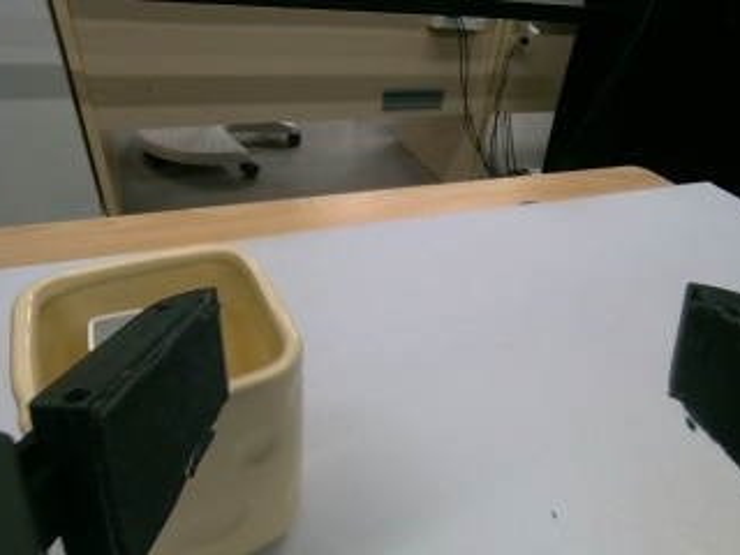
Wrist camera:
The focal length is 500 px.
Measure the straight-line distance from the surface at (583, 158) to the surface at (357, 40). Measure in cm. About 74 centimetres apart.
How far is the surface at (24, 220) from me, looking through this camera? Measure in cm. Roughly 130 centimetres.
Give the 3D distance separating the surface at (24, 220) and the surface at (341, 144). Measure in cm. Around 118 centimetres, point to point.
